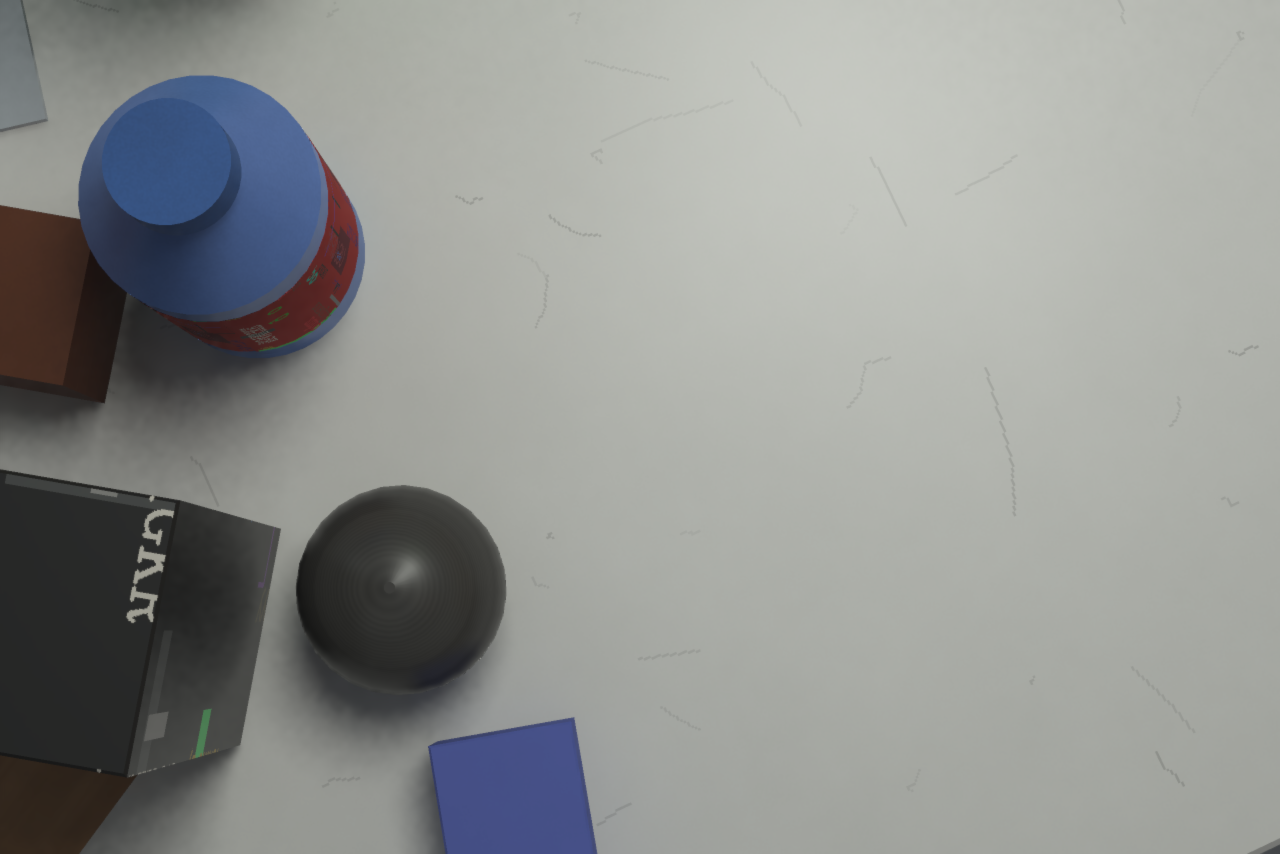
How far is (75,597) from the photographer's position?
1.547 feet

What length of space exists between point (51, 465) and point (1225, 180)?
1.143 feet

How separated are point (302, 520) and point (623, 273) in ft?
0.381

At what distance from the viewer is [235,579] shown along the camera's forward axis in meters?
0.553

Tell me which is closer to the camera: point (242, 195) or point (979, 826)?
point (242, 195)

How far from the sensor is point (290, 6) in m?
0.623

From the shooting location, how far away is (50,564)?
472 mm

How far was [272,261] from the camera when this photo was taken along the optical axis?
52.4 centimetres

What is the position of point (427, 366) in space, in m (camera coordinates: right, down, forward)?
(-0.061, -0.017, 0.613)

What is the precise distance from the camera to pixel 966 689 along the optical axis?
604mm

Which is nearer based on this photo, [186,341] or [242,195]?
[242,195]

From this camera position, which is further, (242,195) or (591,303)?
(591,303)

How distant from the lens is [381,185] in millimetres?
618

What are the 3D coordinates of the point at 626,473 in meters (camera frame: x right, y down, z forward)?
(-0.004, 0.013, 0.610)

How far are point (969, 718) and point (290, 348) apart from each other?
219 mm

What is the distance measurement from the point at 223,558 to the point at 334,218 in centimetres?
9.3

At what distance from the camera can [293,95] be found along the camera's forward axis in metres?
0.620
